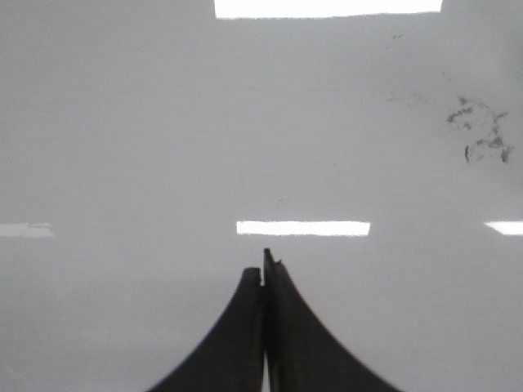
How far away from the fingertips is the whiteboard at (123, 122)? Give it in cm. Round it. approximately 28 centimetres
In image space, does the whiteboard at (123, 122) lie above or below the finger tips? above
